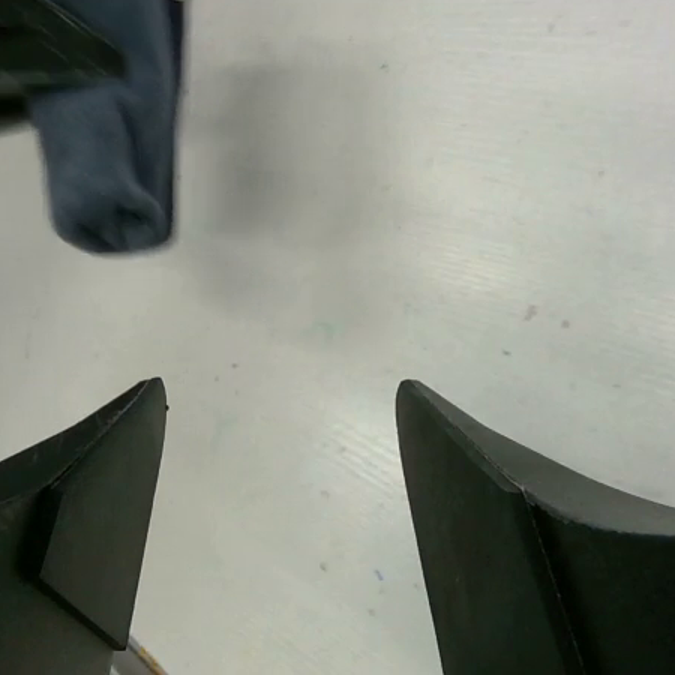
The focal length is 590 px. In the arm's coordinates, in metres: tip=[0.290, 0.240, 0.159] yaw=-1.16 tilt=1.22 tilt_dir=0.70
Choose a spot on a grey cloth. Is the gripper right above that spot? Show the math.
Grey cloth: at (104, 134)
Spot straight below the gripper: (484, 428)
Gap right in the picture ≈ -0.091 m
Gap up in the picture ≈ 0.111 m
Picture right, in the arm's axes = (cos(yaw), sin(yaw)) = (cos(-1.16), sin(-1.16)) = (0.399, -0.917)
Picture up, in the arm's axes = (-sin(yaw), cos(yaw)) = (0.917, 0.399)
Move = gap right · picture right + gap up · picture up = -0.091 · (0.399, -0.917) + 0.111 · (0.917, 0.399) = (0.065, 0.128) m
Target = tip + move = (0.290, 0.240) + (0.065, 0.128) = (0.355, 0.368) m
Distance to move = √(0.065² + 0.128²) = 0.144 m
Lined up (within 0.02 m)? 0.144 ≥ 0.02, so no
